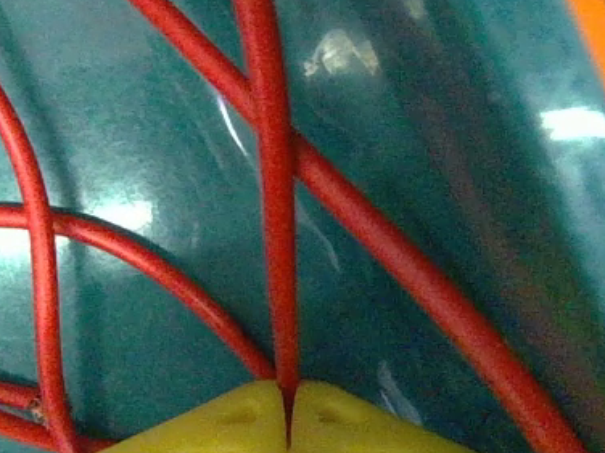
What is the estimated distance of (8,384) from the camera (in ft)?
0.316

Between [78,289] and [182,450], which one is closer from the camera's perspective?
[182,450]

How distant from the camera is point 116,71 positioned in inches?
3.46

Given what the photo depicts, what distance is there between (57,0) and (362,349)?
6.7 cm

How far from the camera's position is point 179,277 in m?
0.092

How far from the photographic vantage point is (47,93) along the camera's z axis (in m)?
0.088

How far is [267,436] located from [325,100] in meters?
0.043

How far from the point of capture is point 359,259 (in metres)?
0.093

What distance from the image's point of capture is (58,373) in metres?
0.091

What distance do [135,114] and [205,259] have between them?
0.023 meters

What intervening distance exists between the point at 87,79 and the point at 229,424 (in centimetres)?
5.1

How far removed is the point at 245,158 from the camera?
9.1cm

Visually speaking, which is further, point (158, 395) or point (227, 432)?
point (158, 395)

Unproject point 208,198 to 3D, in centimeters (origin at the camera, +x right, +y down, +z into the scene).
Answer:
(-1.4, -0.4, 9.3)

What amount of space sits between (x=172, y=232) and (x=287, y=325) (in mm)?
25

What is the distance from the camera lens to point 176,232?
9.3 cm

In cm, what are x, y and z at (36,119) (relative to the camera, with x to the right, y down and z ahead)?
(-3.8, -1.5, 8.8)

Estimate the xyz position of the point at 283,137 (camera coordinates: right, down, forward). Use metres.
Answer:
(-0.002, -0.009, 0.065)

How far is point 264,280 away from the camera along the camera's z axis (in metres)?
0.094
